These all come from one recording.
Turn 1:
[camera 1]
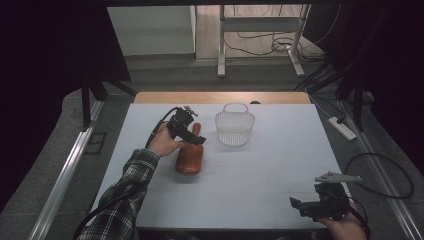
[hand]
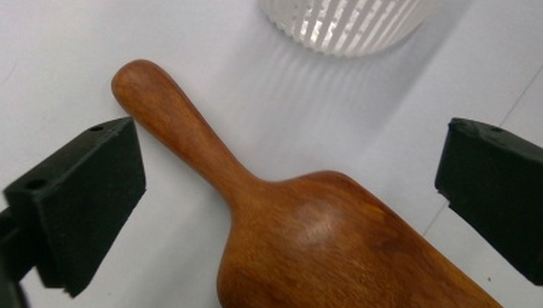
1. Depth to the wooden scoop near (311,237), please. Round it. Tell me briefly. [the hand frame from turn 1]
The camera is 13 cm from the wooden scoop near (311,237).
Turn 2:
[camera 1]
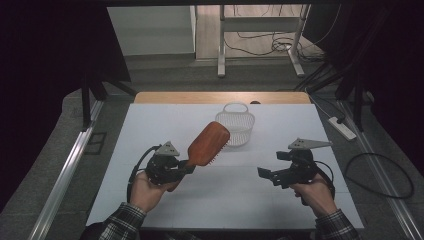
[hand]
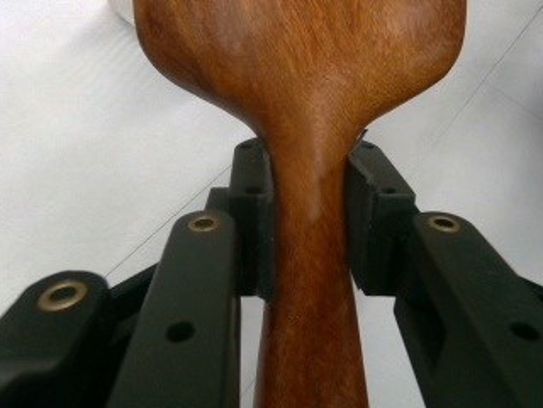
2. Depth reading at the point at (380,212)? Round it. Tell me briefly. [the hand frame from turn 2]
Close to 8 cm.
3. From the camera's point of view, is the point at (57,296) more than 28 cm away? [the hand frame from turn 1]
No
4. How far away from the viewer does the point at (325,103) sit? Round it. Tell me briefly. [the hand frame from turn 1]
Depth: 18 cm.
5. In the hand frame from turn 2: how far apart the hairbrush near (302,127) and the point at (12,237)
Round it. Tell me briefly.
I get 19 cm.
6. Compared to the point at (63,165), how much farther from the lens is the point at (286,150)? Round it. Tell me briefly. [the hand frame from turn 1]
It's 11 cm farther away.
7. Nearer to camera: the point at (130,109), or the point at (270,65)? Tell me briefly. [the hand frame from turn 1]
The point at (130,109), by the look of it.
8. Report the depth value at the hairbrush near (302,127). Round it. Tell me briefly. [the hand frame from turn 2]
It's about 8 cm away.
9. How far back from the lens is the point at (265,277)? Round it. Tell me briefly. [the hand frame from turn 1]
Estimated at 12 cm.
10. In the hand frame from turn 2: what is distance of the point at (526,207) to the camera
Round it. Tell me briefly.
25 cm, roughly.
